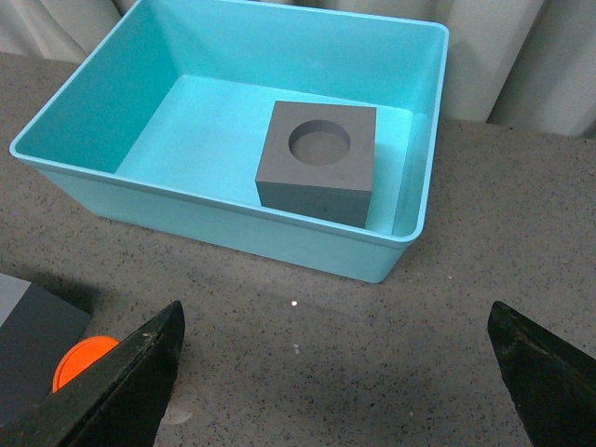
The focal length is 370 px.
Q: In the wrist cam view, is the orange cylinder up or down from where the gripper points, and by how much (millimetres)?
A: Down by 115 mm
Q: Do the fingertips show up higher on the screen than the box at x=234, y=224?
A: No
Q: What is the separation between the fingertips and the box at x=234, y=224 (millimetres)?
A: Approx. 199 mm
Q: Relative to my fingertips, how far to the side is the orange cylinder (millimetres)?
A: Left by 144 mm
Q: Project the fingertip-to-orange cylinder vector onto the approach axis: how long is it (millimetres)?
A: Approx. 81 mm
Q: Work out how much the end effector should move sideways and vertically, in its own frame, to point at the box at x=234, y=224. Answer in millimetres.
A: Left by 59 mm, down by 73 mm
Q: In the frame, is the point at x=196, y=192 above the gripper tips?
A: Yes
